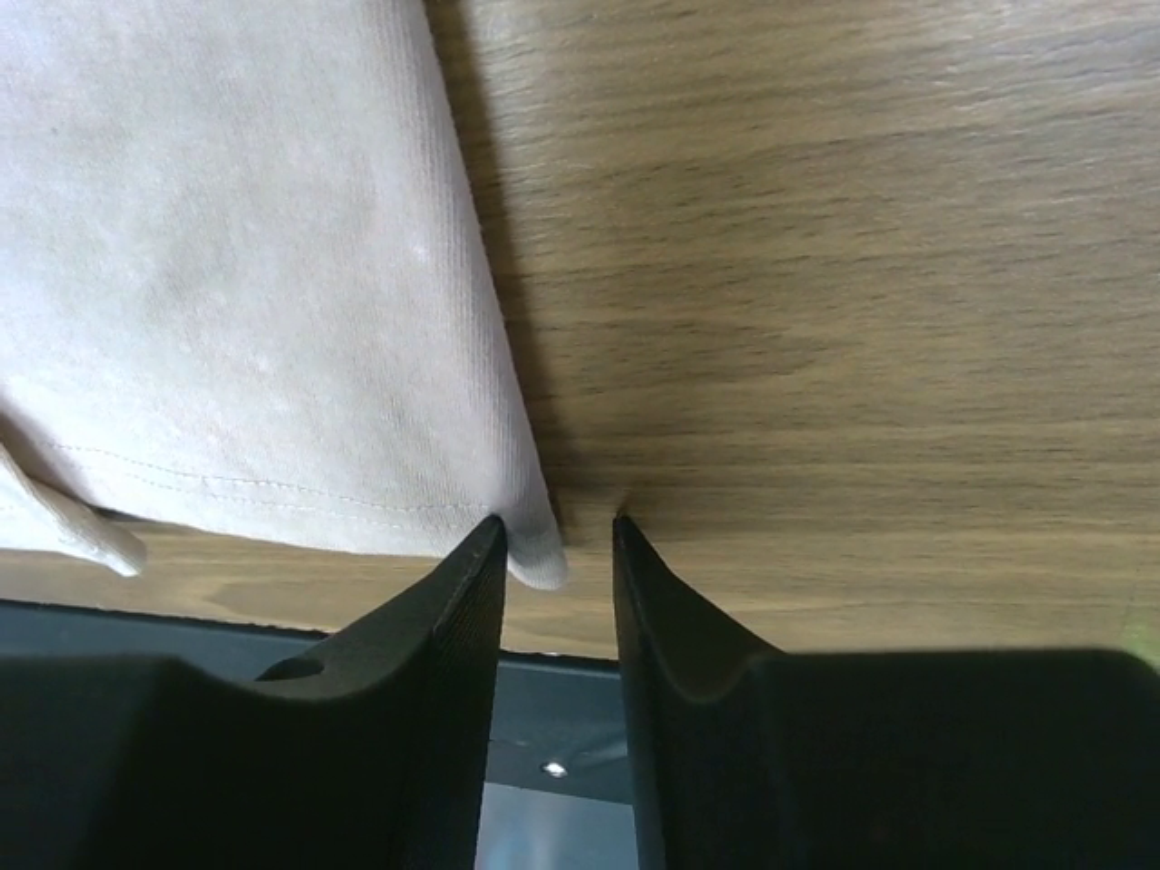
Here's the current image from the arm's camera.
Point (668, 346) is 0.0 in above the table.
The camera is 3.2 in above the table.
